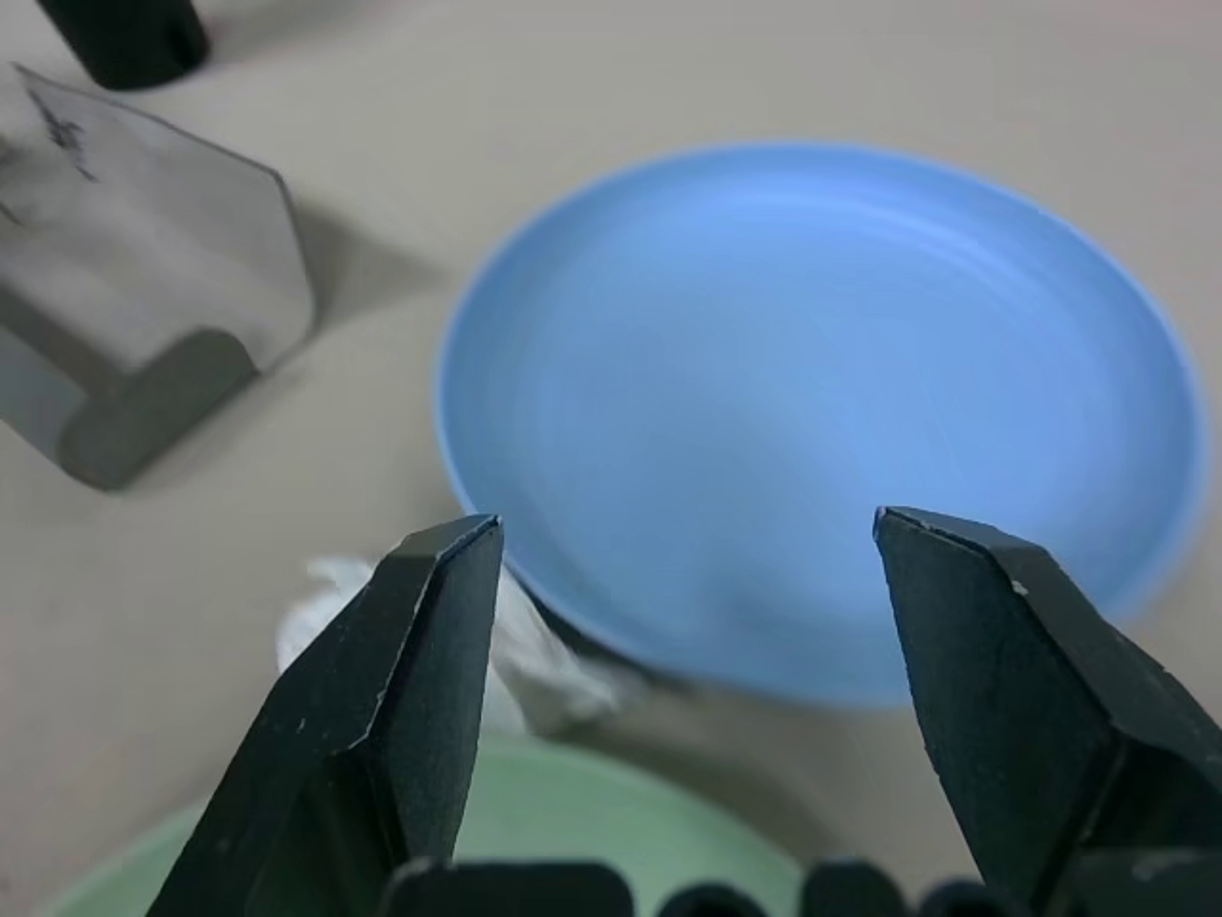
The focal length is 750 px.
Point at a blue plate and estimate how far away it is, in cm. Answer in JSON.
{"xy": [823, 402], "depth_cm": 21.9}
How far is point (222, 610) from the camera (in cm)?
18.7
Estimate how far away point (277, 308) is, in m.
0.246
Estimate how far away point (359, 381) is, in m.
0.228
